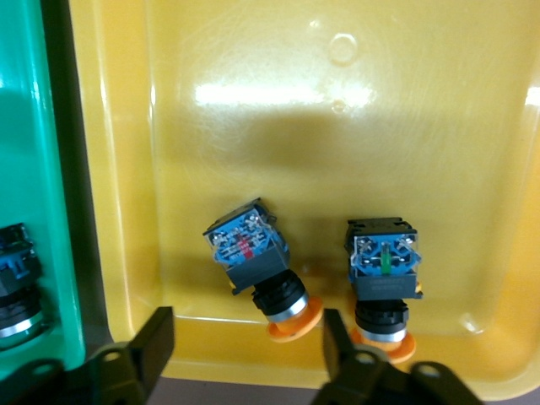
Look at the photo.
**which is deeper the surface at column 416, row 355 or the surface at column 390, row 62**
The surface at column 416, row 355.

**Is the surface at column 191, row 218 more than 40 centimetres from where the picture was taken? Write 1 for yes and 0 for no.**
0

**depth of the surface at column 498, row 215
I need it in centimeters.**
19.1 centimetres.

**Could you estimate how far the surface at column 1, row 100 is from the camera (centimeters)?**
19.6 centimetres.

